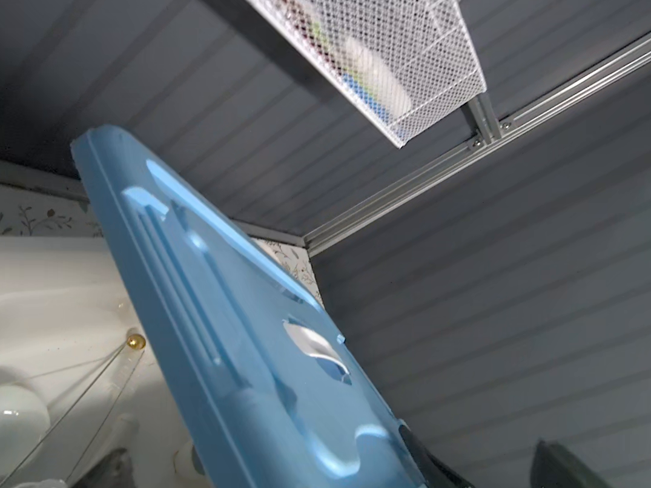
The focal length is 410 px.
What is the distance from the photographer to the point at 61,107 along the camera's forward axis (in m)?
0.430

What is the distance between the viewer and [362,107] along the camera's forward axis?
367 millimetres

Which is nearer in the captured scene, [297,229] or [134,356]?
[134,356]

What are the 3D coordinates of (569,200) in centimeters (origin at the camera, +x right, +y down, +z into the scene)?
(43.7, -7.4, 71.6)

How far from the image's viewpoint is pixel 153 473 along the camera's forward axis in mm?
439

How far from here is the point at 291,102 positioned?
53.5cm

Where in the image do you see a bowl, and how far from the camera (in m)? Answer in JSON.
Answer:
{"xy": [2, 425], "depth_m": 0.338}

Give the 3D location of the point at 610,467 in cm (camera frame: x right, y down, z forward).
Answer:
(45.5, 33.2, 64.5)

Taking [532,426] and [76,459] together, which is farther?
[532,426]

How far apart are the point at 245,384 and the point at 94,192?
0.095 m

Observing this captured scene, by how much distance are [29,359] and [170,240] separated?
32.1 cm

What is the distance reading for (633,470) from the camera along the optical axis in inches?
24.75

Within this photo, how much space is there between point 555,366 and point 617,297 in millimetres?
148

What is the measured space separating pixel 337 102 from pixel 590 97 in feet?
1.603

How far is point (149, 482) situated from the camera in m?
0.431

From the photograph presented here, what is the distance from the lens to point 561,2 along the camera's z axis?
52.3 centimetres

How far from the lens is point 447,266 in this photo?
818 mm

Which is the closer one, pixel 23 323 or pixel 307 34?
pixel 307 34
